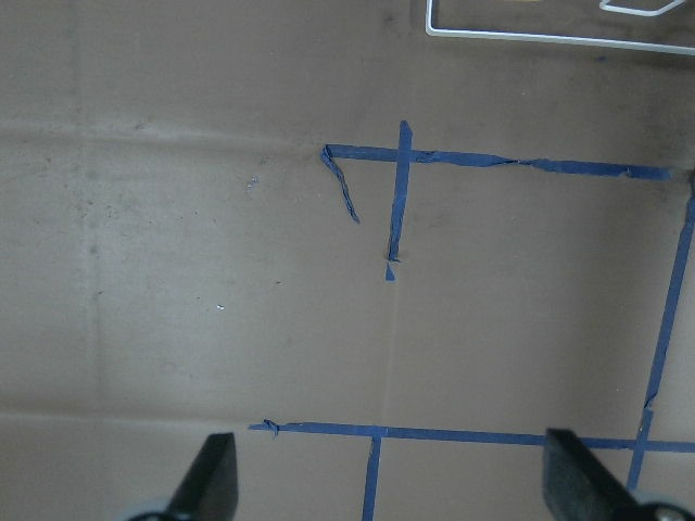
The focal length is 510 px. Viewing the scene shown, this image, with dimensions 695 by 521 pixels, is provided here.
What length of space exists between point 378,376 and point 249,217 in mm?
175

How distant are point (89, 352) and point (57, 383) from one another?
4.3cm

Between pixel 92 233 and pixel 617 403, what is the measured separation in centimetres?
47.3

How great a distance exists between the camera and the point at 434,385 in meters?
0.444

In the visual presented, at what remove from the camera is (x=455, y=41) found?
0.382 meters

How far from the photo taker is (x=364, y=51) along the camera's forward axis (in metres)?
0.383

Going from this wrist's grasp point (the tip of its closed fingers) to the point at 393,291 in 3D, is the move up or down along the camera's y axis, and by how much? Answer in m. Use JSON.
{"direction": "up", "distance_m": 0.032}

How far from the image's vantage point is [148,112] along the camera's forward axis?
39.0 cm

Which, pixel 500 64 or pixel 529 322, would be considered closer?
pixel 500 64

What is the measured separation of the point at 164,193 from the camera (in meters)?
0.403

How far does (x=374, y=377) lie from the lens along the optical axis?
1.447ft

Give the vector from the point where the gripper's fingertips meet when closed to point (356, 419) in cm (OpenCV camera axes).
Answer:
(-0.6, 8.4, 28.9)

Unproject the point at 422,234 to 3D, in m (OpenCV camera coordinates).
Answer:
(0.060, -0.021, 0.414)

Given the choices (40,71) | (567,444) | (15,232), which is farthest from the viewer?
(15,232)

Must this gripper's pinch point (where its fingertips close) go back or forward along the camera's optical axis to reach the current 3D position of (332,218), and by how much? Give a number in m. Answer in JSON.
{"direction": "forward", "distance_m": 0.250}

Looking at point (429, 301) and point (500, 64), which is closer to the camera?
point (500, 64)

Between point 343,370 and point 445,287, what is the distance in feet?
0.374

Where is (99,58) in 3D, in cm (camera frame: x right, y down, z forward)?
(-18.9, -15.3, 38.0)

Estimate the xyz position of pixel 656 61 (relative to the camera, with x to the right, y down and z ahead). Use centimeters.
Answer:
(23.7, -15.4, 38.7)

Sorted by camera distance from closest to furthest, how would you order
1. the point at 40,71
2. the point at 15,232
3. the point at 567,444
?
the point at 567,444
the point at 40,71
the point at 15,232

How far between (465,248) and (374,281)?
8.0 centimetres

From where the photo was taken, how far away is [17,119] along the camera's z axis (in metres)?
0.389

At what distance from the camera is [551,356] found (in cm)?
43.9

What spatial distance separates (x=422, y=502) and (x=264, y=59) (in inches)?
16.11

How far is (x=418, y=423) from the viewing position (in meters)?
0.451

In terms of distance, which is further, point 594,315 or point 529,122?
point 594,315

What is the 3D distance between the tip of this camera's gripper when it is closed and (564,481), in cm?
5.3
